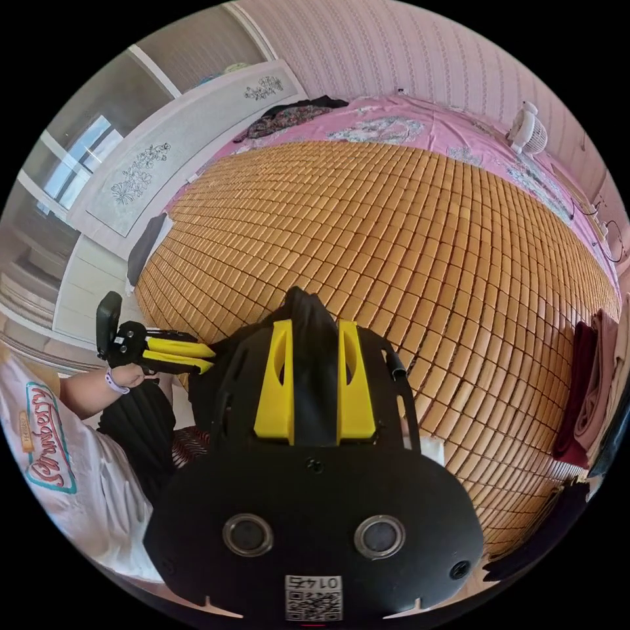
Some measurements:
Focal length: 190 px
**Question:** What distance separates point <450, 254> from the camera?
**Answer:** 25.2 cm

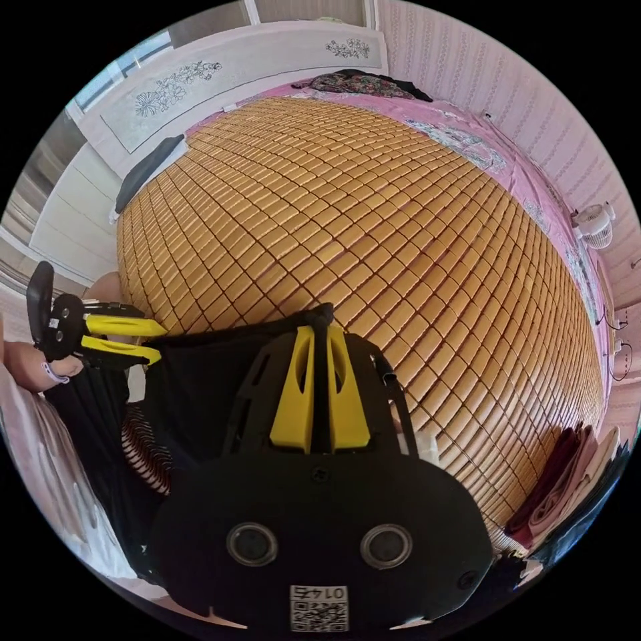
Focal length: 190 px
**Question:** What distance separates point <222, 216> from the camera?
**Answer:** 26.7 cm

